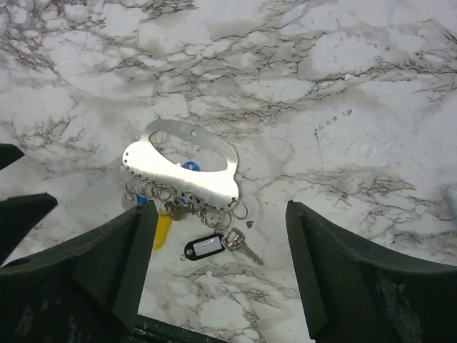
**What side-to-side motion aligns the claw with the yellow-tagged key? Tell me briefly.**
Probably 72 millimetres to the left.

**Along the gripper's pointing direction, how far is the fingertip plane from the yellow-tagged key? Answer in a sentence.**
I'd say 90 millimetres.

